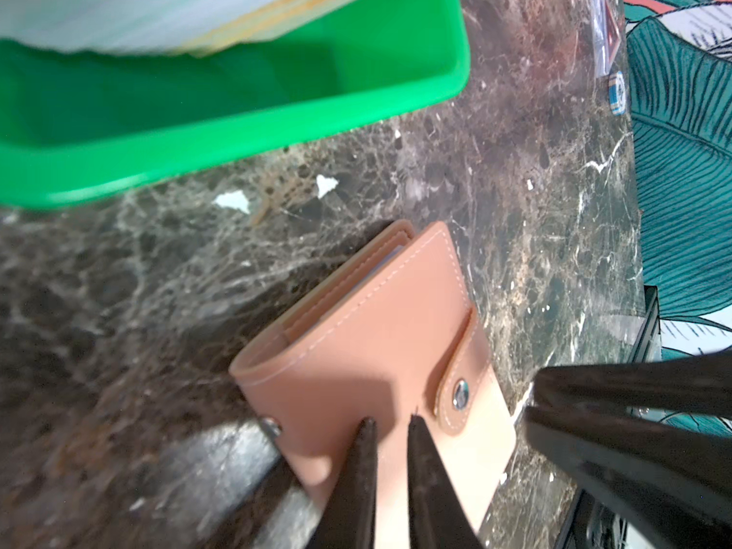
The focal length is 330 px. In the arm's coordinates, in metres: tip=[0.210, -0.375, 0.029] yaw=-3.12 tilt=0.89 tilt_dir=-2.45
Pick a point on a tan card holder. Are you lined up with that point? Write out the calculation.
Tan card holder: pixel (380, 346)
Spot straight below the gripper: (381, 434)
Gap right in the picture ≈ 0.000 m
Gap up in the picture ≈ 0.024 m
Picture right, in the arm's axes = (cos(yaw), sin(yaw)) = (cos(-3.12), sin(-3.12)) = (-1.000, -0.022)
Picture up, in the arm's axes = (-sin(yaw), cos(yaw)) = (0.022, -1.000)
Move = gap right × picture right + gap up × picture up = 0.000 × (-1.000, -0.022) + 0.024 × (0.022, -1.000) = (0.001, -0.024) m
New position = tip + move = (0.210, -0.375) + (0.001, -0.024) = (0.211, -0.399) m
Length of the move = √(0.001² + (-0.024)²) = 0.024 m
Lined up (within 0.02 m)? 0.024 ≥ 0.02, so no
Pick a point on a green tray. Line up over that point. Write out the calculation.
Green tray: pixel (56, 129)
Spot straight below the gripper: (381, 434)
Gap right in the picture ≈ -0.068 m
Gap up in the picture ≈ 0.070 m
Picture right, in the arm's axes = (cos(yaw), sin(yaw)) = (cos(-3.12), sin(-3.12)) = (-1.000, -0.022)
Picture up, in the arm's axes = (-sin(yaw), cos(yaw)) = (0.022, -1.000)
Move = gap right × picture right + gap up × picture up = -0.068 × (-1.000, -0.022) + 0.070 × (0.022, -1.000) = (0.070, -0.069) m
New position = tip + move = (0.210, -0.375) + (0.070, -0.069) = (0.280, -0.444) m
Length of the move = √(0.070² + (-0.069)²) = 0.098 m
Lined up to begin with (within 0.02 m)? 0.098 ≥ 0.02, so no
